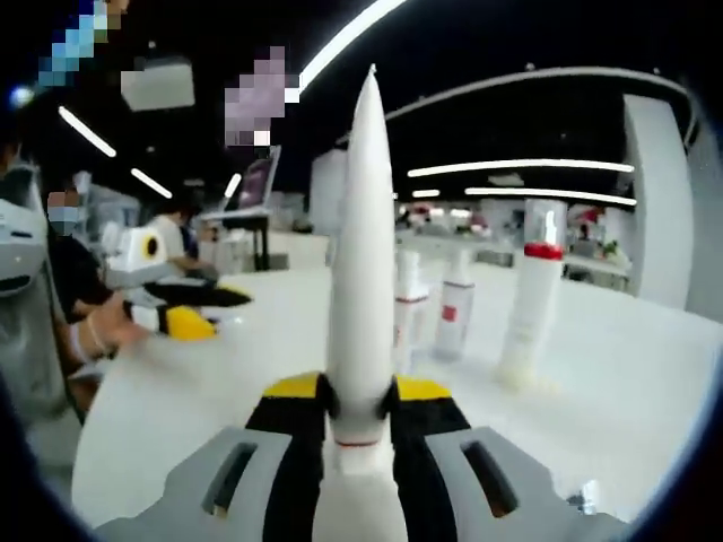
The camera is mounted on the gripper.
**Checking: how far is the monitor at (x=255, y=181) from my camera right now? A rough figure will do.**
0.90m

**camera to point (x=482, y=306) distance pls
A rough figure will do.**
0.41m

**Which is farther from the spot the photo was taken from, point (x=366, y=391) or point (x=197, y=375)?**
point (x=197, y=375)

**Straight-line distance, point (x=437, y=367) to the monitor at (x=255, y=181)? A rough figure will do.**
0.97m

